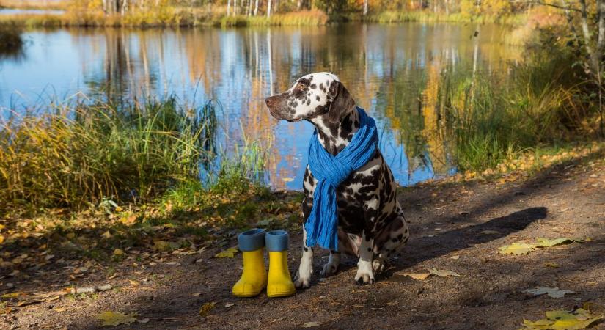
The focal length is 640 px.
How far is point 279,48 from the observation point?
108ft

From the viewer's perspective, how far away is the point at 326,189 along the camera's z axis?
443 centimetres

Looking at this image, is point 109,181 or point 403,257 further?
point 109,181

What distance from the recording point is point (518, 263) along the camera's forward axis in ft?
16.1

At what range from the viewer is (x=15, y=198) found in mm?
7980

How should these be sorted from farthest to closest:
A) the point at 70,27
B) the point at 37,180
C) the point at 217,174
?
1. the point at 70,27
2. the point at 217,174
3. the point at 37,180

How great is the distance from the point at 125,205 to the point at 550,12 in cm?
1701

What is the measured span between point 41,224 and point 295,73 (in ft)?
49.9

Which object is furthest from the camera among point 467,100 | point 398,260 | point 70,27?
point 70,27

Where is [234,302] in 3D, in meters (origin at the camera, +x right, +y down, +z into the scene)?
(-0.49, 0.98, 4.58)

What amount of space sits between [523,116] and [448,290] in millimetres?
7819

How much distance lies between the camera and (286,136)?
13.3 meters

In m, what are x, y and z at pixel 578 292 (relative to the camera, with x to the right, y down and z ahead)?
(1.71, 0.79, 3.99)

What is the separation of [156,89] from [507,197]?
13.1m

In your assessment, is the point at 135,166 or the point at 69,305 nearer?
the point at 69,305

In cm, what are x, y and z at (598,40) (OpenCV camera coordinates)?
(538, -226, 1171)

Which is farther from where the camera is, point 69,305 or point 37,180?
point 37,180

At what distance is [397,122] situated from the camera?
14.0 meters

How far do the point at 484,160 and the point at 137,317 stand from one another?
707cm

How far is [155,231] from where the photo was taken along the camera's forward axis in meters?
7.04

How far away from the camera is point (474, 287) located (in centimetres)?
443

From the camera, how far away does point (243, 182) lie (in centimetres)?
928

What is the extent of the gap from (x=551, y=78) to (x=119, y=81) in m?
12.8
